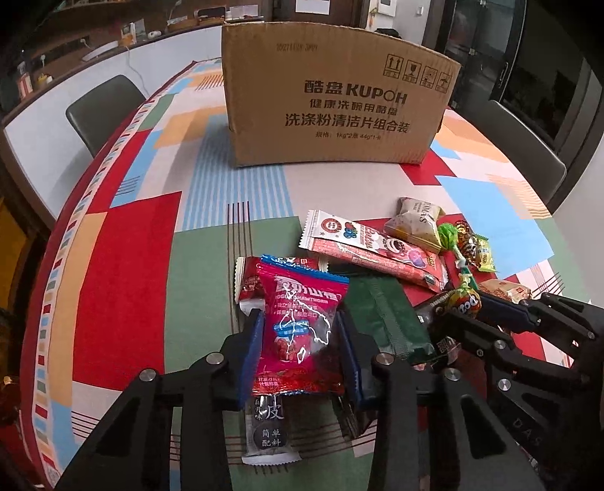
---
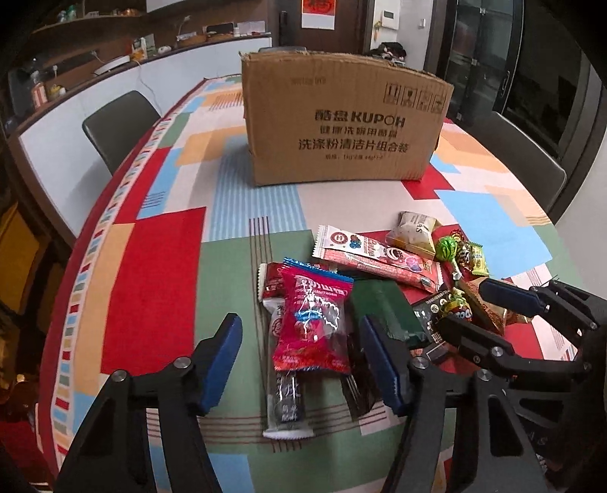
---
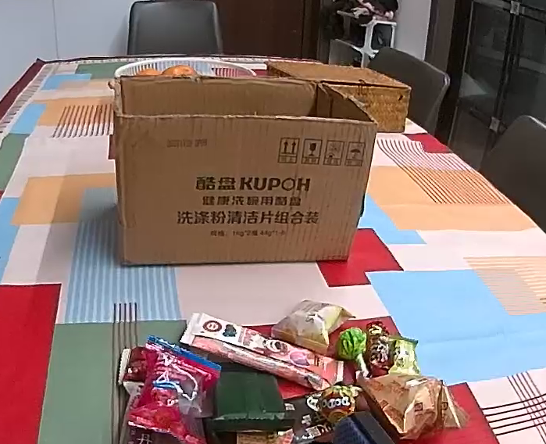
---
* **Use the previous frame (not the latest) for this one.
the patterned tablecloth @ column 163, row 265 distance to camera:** 20 cm
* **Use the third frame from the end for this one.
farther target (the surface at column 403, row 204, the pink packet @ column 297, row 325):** The surface at column 403, row 204
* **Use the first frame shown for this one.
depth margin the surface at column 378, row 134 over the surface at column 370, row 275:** 5 cm
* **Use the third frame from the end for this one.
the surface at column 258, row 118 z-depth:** 18 cm
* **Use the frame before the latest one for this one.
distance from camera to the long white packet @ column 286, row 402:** 12 cm
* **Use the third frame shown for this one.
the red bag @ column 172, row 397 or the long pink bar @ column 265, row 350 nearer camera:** The red bag
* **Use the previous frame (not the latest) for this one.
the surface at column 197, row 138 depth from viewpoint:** 36 cm
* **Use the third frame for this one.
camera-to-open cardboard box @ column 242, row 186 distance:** 42 cm
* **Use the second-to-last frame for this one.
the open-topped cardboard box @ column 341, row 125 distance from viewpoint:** 21 cm
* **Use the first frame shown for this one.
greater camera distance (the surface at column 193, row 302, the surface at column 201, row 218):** The surface at column 201, row 218
